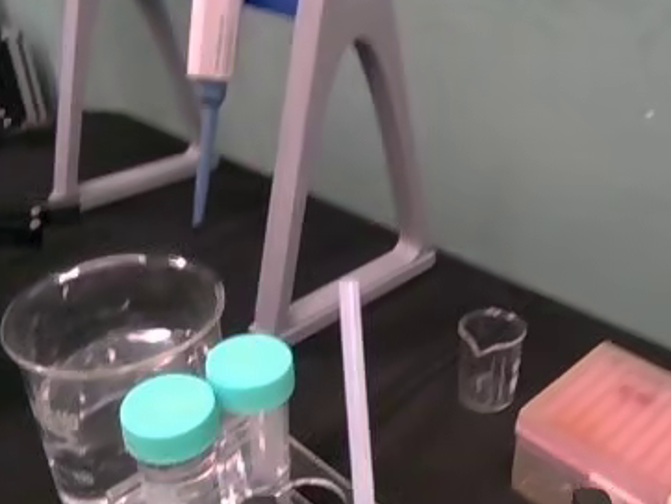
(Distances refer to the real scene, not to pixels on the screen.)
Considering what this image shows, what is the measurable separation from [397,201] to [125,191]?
0.281 m

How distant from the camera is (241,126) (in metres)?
1.167

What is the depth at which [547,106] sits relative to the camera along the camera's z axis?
772 millimetres

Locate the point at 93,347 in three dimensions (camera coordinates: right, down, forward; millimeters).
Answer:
(-117, 46, 360)

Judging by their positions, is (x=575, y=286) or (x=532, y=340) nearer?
(x=532, y=340)

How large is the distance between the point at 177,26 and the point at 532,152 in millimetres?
643

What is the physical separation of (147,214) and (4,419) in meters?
0.264

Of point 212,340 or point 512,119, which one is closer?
point 212,340

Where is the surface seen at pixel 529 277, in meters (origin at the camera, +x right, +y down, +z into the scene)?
(0.238, 0.031, 0.882)

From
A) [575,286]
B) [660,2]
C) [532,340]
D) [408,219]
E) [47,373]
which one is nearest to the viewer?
[47,373]

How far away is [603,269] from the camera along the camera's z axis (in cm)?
79.9

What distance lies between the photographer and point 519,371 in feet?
1.527

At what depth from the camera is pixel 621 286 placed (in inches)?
31.10

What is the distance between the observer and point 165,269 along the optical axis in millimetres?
363

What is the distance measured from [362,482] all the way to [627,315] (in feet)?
2.109

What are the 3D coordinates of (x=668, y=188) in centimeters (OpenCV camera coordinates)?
(33.2, -6.4, 70.8)

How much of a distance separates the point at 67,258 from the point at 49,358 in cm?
27.1

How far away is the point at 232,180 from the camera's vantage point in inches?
28.28

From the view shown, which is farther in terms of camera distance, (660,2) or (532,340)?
(660,2)

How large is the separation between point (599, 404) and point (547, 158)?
0.483 m

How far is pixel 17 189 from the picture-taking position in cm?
70.8

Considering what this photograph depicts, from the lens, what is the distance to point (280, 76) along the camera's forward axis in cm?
105.1

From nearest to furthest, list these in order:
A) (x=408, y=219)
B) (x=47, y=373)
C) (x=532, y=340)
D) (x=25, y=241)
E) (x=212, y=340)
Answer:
(x=47, y=373), (x=212, y=340), (x=25, y=241), (x=532, y=340), (x=408, y=219)
